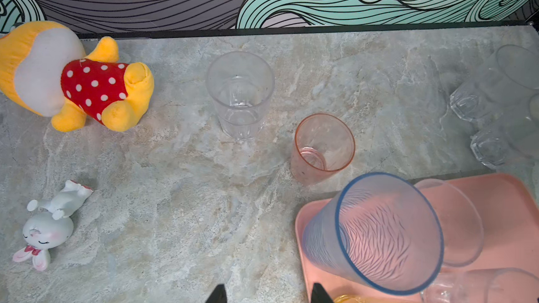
Measured along the approach axis, the fingertips are short of the small white bunny figurine at (48,228) by 12.6 cm.
The side offset from the fingertips to the small white bunny figurine at (48,228) works out to 24.4 cm to the left.
